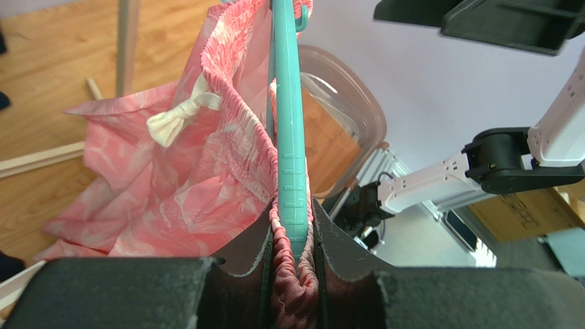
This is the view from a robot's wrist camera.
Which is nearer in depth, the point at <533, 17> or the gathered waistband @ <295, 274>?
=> gathered waistband @ <295, 274>
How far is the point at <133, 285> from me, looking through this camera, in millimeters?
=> 33
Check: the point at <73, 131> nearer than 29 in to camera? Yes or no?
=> yes
